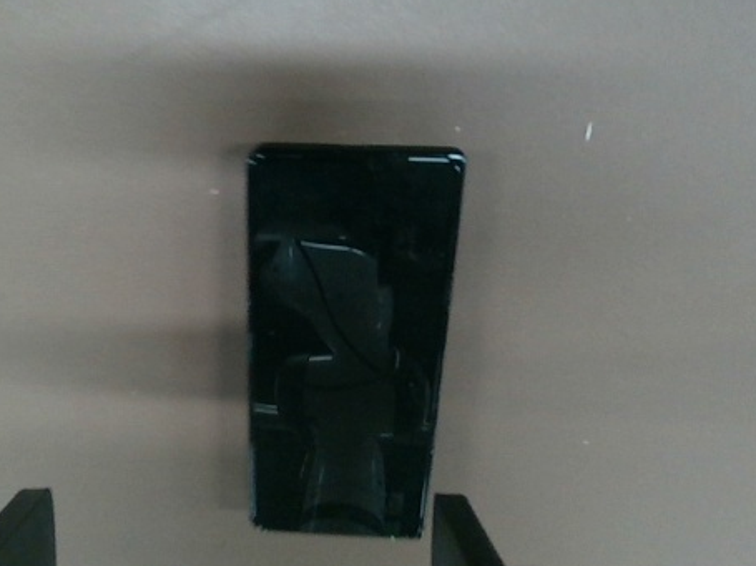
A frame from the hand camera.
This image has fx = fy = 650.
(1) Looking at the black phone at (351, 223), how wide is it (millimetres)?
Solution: Approximately 68 millimetres.
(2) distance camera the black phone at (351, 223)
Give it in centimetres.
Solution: It's roughly 21.0 centimetres from the lens.
